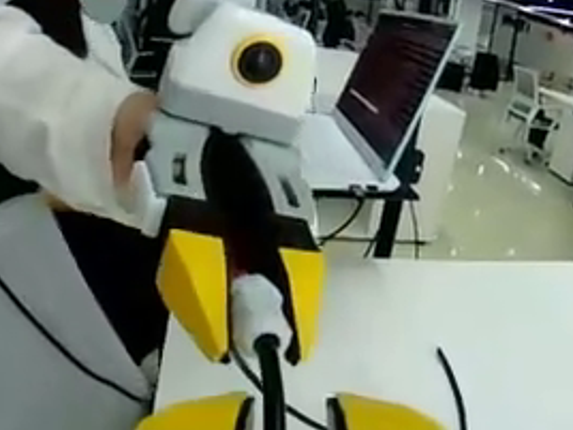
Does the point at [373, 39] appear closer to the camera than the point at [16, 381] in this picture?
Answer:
No
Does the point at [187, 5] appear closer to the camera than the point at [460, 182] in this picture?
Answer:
Yes
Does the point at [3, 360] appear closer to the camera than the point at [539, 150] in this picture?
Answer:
Yes
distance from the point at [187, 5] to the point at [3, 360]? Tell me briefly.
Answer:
Best guess: 265 mm.
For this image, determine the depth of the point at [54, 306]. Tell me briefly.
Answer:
Close to 328 mm.
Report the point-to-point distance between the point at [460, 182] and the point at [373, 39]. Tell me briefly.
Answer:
approx 2722 mm
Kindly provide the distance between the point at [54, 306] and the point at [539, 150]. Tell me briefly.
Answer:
4633 mm
